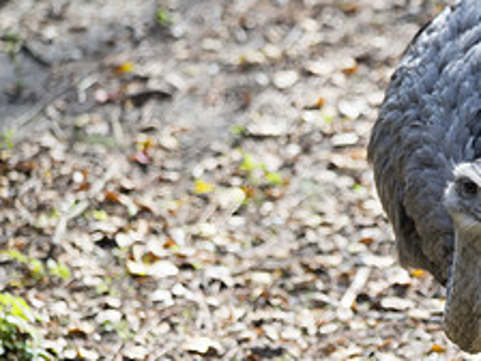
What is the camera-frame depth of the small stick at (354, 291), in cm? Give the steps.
Opposite edges: (365, 266), (340, 319)
True span across the view ≈ 37.5 cm
Span in the image = sqrt((365 - 340)^2 + (319 - 266)^2) = 59 px
Focal length ≈ 2210 px
Distance = focal length * true span / span in the image = 2210 * 37.5 / 59 = 1404.7 cm
